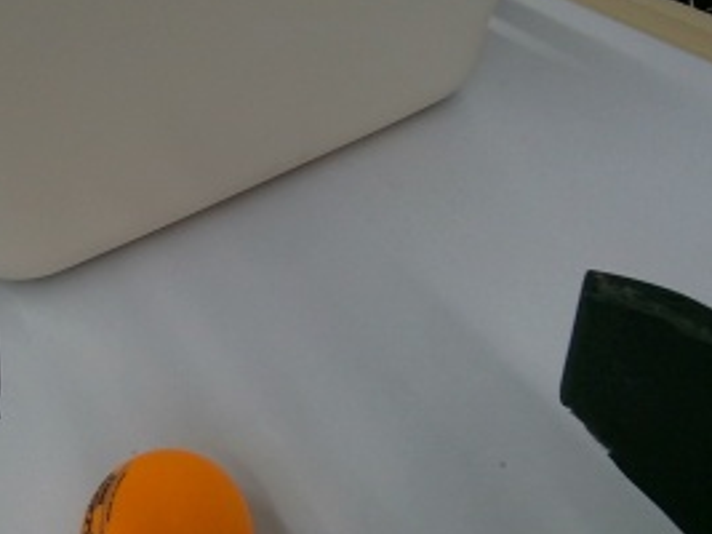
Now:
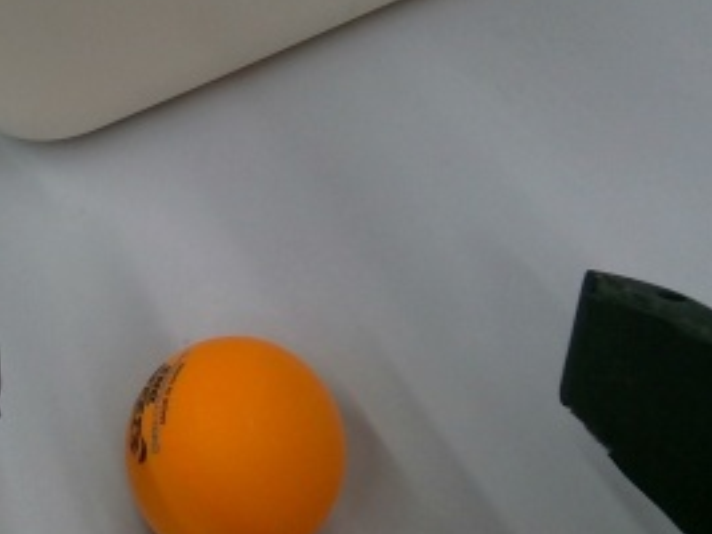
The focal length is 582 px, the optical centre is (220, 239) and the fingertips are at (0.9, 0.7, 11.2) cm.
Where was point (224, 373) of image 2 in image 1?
[158, 479]
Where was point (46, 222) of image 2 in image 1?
[20, 350]
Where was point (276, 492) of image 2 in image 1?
out of view
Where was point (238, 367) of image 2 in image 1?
[169, 474]
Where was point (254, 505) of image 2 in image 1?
out of view
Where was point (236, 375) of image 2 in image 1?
[167, 480]
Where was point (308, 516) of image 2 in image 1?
out of view
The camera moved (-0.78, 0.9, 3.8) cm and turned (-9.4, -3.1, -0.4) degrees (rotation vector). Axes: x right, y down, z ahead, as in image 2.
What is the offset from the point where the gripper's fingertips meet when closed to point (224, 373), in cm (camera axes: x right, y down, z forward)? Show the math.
Match in image 1: (158, 479)
Lens distortion: small
With the camera's turn undone = (158, 479) rotated by (9.4, 3.1, 0.4) degrees = (191, 372)
Disparity in x = 191 - 224 = -33 px
Pixels from centre = 191 - 220 = -29 px
Depth = (focal length · move right - pixels from centre · move ahead) / disparity = (582 · (-0.78) - (-29) · 3.8) / (-33) = (-453.96 - (-110.2)) / (-33) = -343.76 / (-33) = 10.4 cm
Right of the camera = (x - centre x) · depth / focal length = (224 - 220) · 10.4 / 582 = 0.1 cm
Down from the camera = (y - centre y) · depth / focal length = (373 - 239) · 10.4 / 582 = 2.4 cm
Offset = (right, down, depth) - fingertips = (0.1, 2.4, 10.4) - (0.9, 0.7, 11.2) = (-0.8, 1.7, -0.8) cm
Would the fingertips close on that exact spot? maybe
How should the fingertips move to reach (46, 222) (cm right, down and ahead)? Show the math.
Match in image 1: (20, 350)
Lens distortion: small
With the camera's turn undone = (20, 350) rotated by (9.4, 3.1, 0.4) degrees = (57, 251)
Disparity in y = 251 - 222 = 29 px
Pixels from centre = 251 - 239 = 12 px
Depth = (focal length · move down - pixels from centre · move ahead) / disparity = (582 · 0.9 - 12 · 3.8) / 29 = (523.8 - 45.6) / 29 = 478.2 / 29 = 16.5 cm
Right of the camera = (x - centre x) · depth / focal length = (46 - 220) · 16.5 / 582 = -4.9 cm
Down from the camera = (y - centre y) · depth / focal length = (222 - 239) · 16.5 / 582 = -0.5 cm
Offset = (right, down, depth) - fingertips = (-4.9, -0.5, 16.5) - (0.9, 0.7, 11.2) = (-5.8, -1.2, 5.3) cm
Would the fingertips close on that exact spot? no
